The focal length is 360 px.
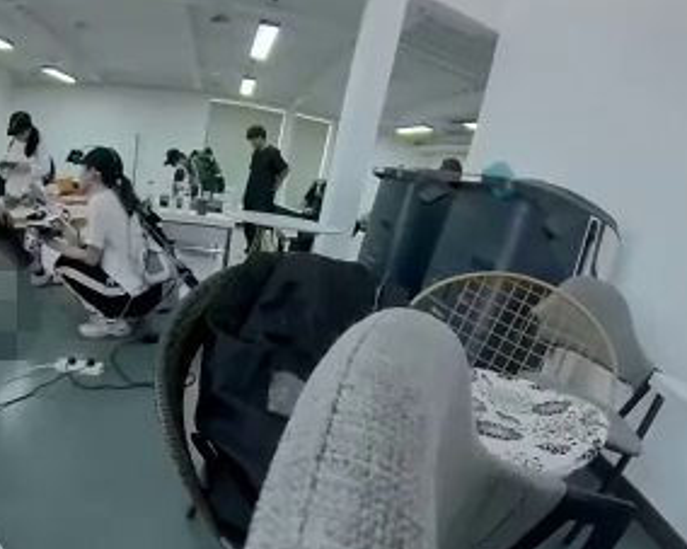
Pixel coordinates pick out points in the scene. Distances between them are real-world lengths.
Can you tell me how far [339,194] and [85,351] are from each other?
1955 millimetres

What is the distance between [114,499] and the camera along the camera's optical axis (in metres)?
0.713

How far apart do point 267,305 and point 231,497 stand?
0.340 meters

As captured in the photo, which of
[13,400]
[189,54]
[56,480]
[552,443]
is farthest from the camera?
[189,54]

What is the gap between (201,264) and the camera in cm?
302.2

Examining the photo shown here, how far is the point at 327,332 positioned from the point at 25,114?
3.485m

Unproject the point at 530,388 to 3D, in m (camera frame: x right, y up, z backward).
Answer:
(0.492, -0.269, -0.869)

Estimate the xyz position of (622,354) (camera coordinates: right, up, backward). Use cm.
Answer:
(97.1, -21.4, -110.2)

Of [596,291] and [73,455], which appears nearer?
[73,455]

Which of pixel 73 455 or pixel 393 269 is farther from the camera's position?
pixel 393 269

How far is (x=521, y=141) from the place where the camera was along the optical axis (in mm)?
2326

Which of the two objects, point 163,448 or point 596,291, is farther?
point 596,291

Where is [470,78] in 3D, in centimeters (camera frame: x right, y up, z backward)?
(141.5, 224.4, -407.3)

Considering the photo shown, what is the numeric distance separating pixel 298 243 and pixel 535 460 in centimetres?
275.1

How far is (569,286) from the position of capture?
1218mm

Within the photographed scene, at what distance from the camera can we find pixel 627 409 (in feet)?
3.410

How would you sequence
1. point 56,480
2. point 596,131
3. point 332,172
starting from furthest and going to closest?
point 332,172 → point 596,131 → point 56,480

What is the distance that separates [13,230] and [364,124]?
2.464 m

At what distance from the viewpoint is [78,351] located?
138.0 centimetres

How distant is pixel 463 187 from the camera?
61.60 inches

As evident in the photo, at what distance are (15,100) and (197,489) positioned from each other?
20.549 feet

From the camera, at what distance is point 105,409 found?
1.048 m

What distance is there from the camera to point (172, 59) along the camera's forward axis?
443.0 centimetres
